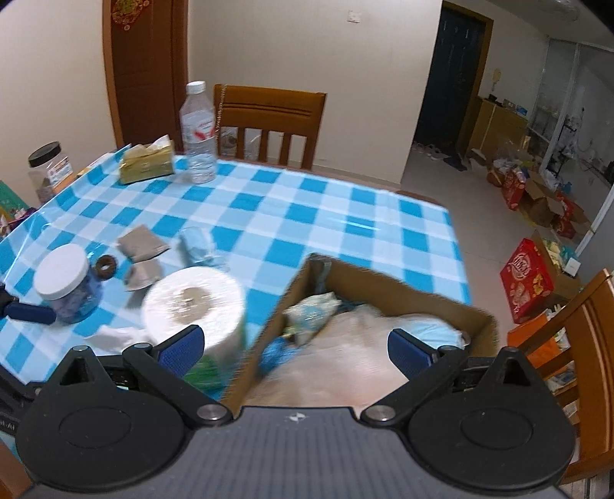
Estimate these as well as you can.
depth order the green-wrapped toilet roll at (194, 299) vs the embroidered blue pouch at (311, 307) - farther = the embroidered blue pouch
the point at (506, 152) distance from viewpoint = 256 centimetres
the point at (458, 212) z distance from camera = 201 centimetres
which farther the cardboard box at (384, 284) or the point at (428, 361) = the cardboard box at (384, 284)
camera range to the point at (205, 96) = 46 centimetres
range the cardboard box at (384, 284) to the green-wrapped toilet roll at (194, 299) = 21 centimetres
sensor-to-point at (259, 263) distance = 42 centimetres
